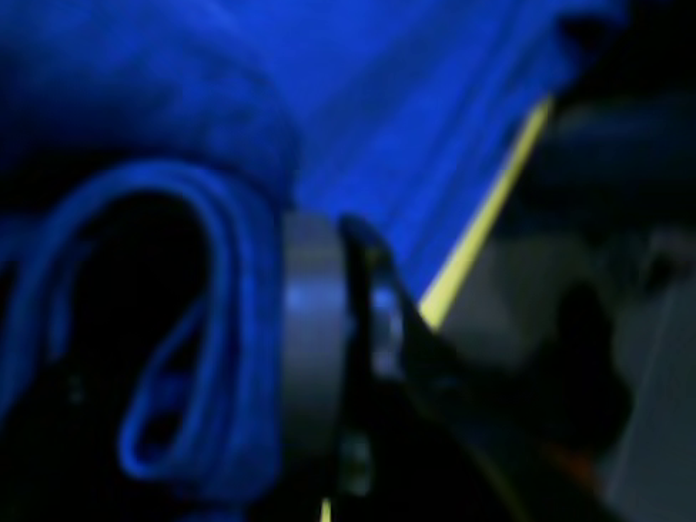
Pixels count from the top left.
Question: Tell me how far it is between pixel column 350, row 32 and pixel column 365, row 73. (Unit: meters) Number only.
Answer: 0.012

Question: What is the depth value of pixel column 281, row 397 in meters? Number only.
Answer: 0.094

Question: Along the viewing direction, how far away is pixel column 350, row 32 in meters? Number only.
Answer: 0.225

Question: What distance is there between pixel column 297, row 431 and pixel column 381, row 123 in meters? Number only.
Answer: 0.153

Question: Work out how far pixel column 531, row 54 is from pixel column 281, row 397. (Unit: meters) Number only.
Answer: 0.237

Question: What's the range from the camera to pixel column 297, row 431 in meters? Number only.
Answer: 0.094

Question: For this image, is pixel column 320, row 178 less than 0.15 m away from the camera?
Answer: no

